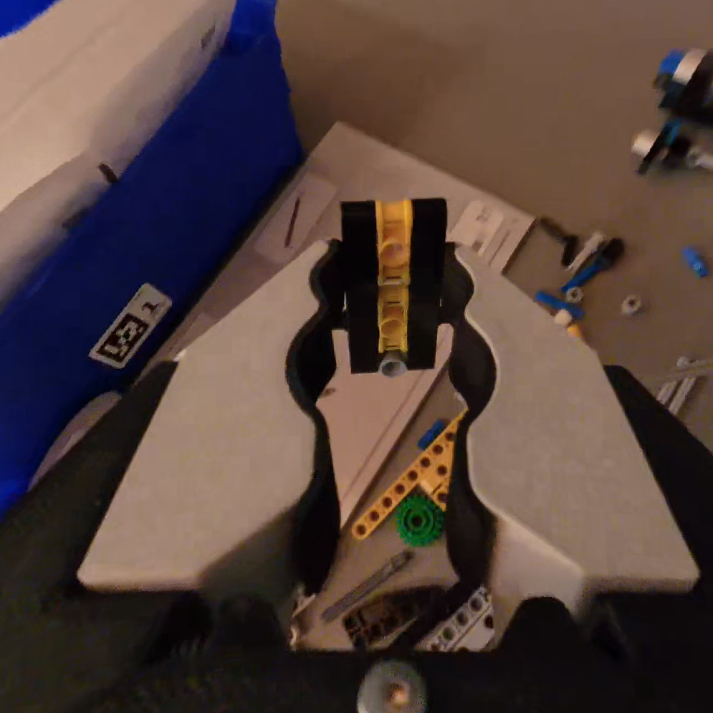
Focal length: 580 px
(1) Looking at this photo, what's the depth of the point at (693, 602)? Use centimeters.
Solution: About 6.1 cm.
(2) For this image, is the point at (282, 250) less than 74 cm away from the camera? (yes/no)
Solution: Yes.
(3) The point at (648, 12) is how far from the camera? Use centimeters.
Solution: About 30.8 cm.
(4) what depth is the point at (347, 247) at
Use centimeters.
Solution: About 13.2 cm.
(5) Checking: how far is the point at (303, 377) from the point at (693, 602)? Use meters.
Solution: About 0.061 m.
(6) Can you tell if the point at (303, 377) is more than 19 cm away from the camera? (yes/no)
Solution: No.
